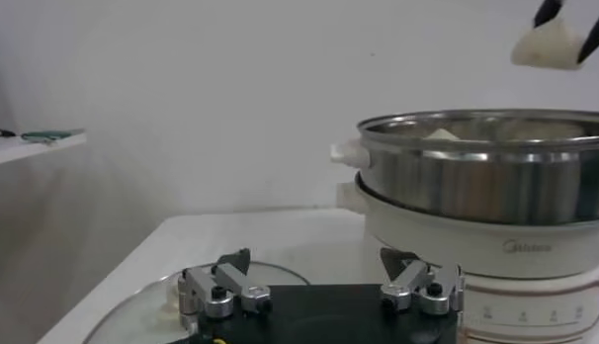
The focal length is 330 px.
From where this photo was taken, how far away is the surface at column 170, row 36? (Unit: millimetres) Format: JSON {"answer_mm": 670}
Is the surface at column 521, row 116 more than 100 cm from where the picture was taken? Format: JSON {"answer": false}
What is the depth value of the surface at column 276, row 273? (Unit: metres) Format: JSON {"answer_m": 0.493}
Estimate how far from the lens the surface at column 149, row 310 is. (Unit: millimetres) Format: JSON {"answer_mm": 425}
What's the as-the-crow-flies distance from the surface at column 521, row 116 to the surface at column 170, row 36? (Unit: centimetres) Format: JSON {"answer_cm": 64.8}
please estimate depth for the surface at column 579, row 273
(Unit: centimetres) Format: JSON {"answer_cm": 29.2}
